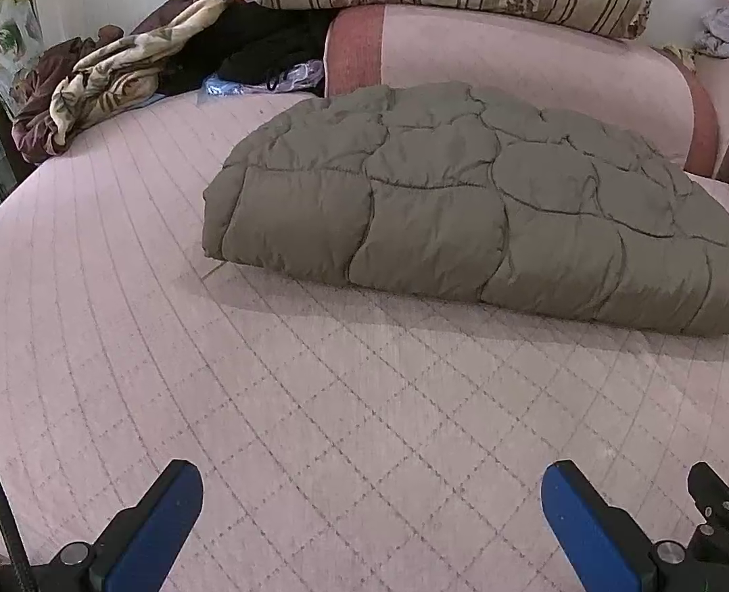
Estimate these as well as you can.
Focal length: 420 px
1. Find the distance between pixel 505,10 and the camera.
619 mm
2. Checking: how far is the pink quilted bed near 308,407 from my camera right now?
259 mm
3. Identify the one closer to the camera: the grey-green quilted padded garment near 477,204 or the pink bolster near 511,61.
the grey-green quilted padded garment
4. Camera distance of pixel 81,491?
202 mm
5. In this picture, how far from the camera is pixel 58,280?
351 mm
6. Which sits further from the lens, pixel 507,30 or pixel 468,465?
pixel 507,30
